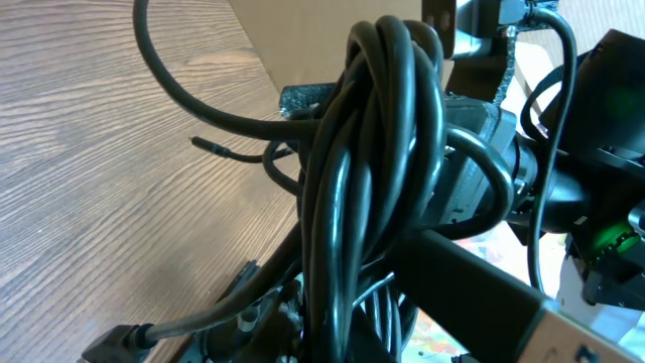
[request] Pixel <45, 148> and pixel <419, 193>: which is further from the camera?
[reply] pixel <45, 148>
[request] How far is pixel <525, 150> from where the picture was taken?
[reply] It's 18.9 cm away.
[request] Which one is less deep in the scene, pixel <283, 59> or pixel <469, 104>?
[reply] Going with pixel <469, 104>.
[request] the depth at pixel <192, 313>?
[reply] Looks like 48.2 cm.
